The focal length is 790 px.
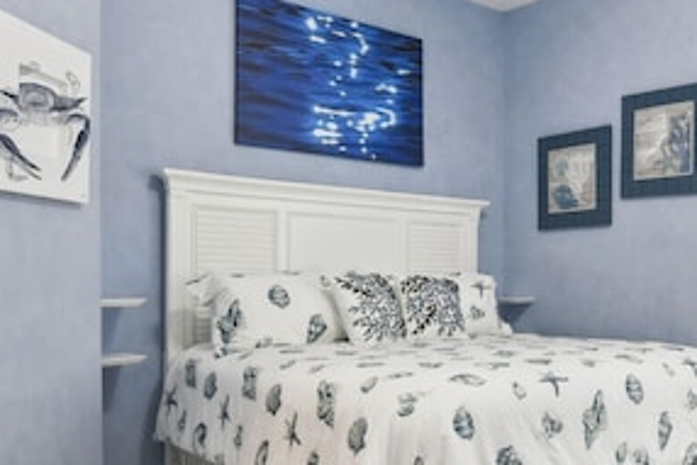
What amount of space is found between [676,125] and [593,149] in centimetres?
57

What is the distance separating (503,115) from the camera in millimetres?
5026

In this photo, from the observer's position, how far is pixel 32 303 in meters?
2.93

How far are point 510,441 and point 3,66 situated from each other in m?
2.00

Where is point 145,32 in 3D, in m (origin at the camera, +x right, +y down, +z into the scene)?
(-0.88, -0.89, 3.88)

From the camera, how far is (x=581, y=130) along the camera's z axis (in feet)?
14.6

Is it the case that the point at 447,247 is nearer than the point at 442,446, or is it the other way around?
the point at 442,446

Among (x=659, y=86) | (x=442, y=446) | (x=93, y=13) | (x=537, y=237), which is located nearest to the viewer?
(x=442, y=446)

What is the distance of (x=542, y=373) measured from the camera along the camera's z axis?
8.27 feet

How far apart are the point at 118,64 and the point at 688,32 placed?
2.72 m

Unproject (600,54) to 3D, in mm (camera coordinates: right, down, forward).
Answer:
(1428, -1012, 4335)

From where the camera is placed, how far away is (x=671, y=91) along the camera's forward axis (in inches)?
153

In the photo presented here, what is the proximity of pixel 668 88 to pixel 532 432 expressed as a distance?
2.34m

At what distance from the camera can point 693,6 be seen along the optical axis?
3.81 metres

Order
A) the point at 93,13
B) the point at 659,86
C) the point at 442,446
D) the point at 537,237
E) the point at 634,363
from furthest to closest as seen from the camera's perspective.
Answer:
the point at 537,237, the point at 659,86, the point at 93,13, the point at 634,363, the point at 442,446

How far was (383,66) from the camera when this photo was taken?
14.9 ft

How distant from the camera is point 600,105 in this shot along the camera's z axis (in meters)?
4.32

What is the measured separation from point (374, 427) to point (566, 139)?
2.78m

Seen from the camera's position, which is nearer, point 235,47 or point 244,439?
point 244,439

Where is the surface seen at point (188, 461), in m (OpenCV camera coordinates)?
(-0.68, 1.01, 3.61)

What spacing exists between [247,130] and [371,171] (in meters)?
0.74

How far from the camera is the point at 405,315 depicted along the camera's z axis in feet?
12.2
